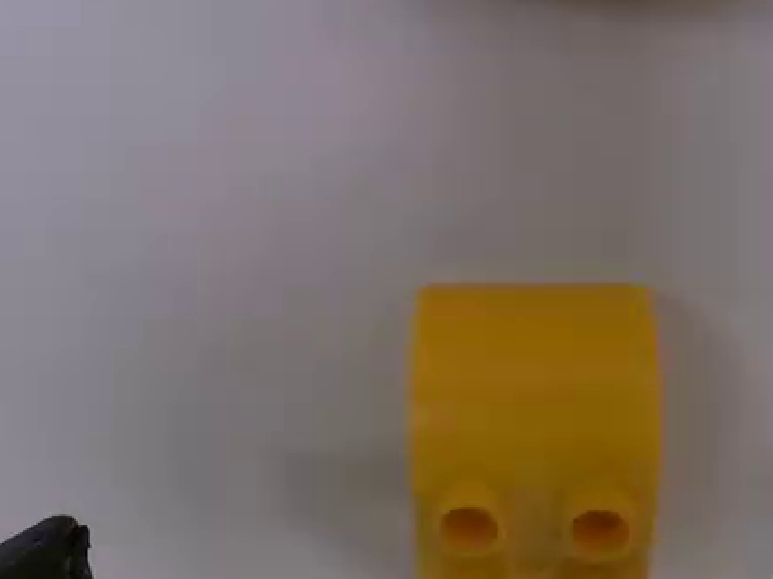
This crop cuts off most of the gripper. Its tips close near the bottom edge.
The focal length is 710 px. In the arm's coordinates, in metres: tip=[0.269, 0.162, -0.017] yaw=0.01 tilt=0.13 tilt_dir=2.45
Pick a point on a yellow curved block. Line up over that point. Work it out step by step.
Yellow curved block: at (535, 469)
Where the gripper would land: (435, 554)
Offset right in the picture ≈ 0.012 m
Offset up in the picture ≈ 0.017 m
Picture right, in the arm's axes = (cos(yaw), sin(yaw)) = (cos(0.01), sin(0.01)) = (1.000, 0.010)
Picture up, in the arm's axes = (-sin(yaw), cos(yaw)) = (-0.010, 1.000)
Move = offset right × picture right + offset up × picture up = 0.012 × (1.000, 0.010) + 0.017 × (-0.010, 1.000) = (0.012, 0.017) m
Goal = tip + move = (0.269, 0.162) + (0.012, 0.017) = (0.281, 0.179) m
Distance to move = √(0.012² + 0.017²) = 0.021 m
Lined up before moving (within 0.02 m)? 0.021 ≥ 0.02, so no
